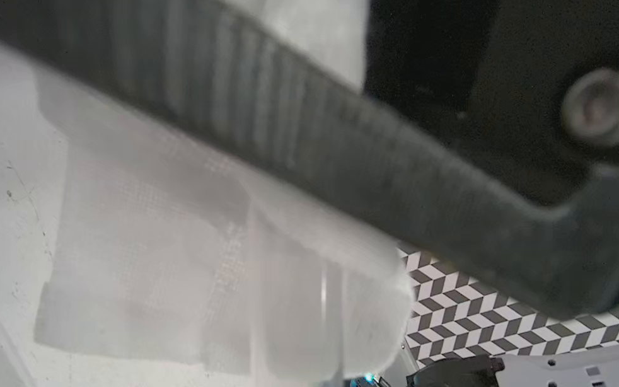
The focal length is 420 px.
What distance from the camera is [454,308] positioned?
62.9cm

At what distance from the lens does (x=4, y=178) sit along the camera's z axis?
189 mm

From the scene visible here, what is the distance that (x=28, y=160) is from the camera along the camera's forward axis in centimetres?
20.3

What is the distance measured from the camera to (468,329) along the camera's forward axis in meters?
0.63

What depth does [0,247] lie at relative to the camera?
0.571 ft

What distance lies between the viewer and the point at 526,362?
0.35 m

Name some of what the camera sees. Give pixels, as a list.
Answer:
- white tissue (158, 282)

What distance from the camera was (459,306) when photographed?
0.63 meters

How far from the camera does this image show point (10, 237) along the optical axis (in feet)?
0.59
